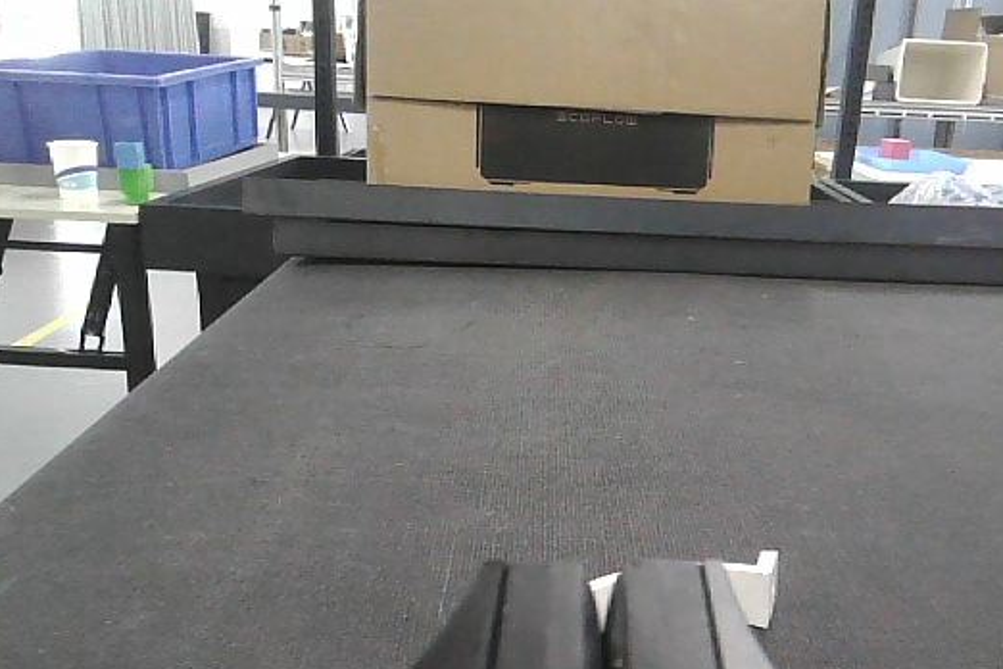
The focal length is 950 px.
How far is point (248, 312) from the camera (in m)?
0.79
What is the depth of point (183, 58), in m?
1.78
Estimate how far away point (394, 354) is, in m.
0.70
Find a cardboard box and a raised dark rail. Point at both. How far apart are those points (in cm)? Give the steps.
Cardboard box: at (590, 79), depth ≈ 93.1 cm
Raised dark rail: at (761, 231), depth ≈ 95.2 cm
Difference in the image plane ≈ 22.5 cm
Depth difference = 95.2 - 93.1 = 2.1 cm
Total distance = √(difference in the image plane² + depth difference²) = √(22.5² + 2.1²) = 22.6 cm
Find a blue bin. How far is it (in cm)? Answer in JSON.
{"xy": [127, 106], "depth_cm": 141.6}
